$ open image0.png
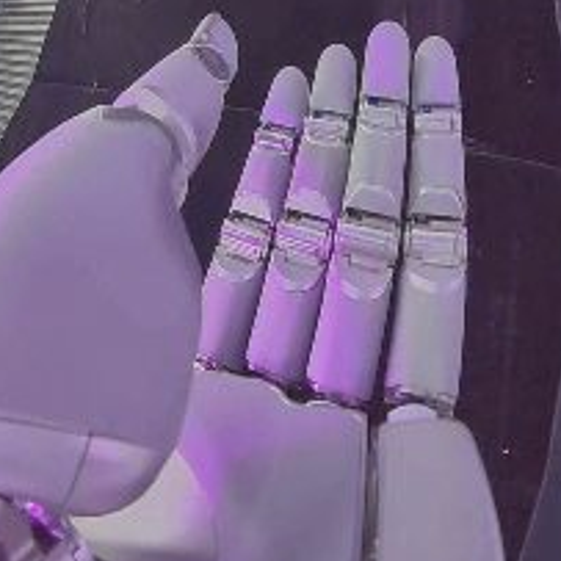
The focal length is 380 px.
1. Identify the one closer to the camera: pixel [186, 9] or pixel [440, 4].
pixel [440, 4]
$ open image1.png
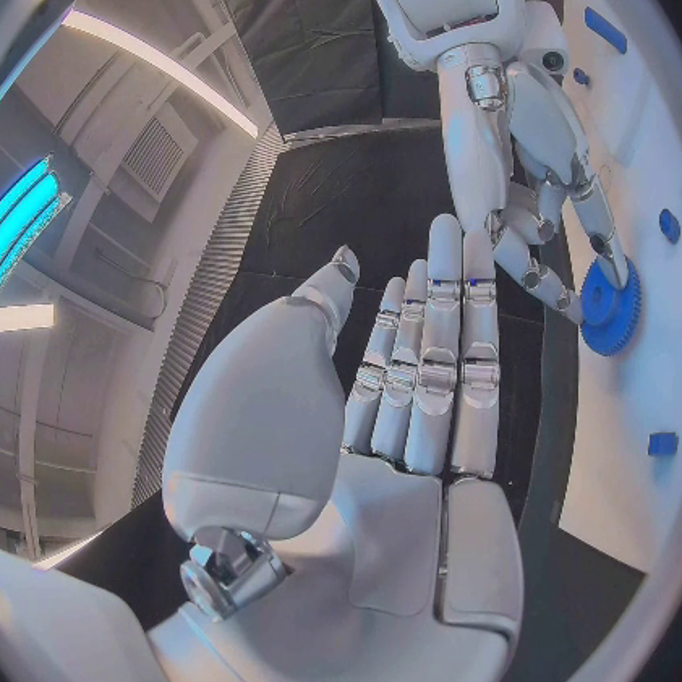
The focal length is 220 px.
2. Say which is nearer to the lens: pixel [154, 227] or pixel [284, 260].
pixel [284, 260]
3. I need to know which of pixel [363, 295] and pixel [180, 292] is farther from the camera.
pixel [180, 292]
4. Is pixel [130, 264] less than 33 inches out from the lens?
no
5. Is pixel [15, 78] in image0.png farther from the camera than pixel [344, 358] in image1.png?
yes
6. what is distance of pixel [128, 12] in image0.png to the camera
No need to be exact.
around 34 inches
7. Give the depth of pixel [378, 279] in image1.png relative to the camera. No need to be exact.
around 31 inches
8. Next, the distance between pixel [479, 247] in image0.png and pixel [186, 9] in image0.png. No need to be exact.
around 31 inches
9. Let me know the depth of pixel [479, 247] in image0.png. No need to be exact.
around 26 inches
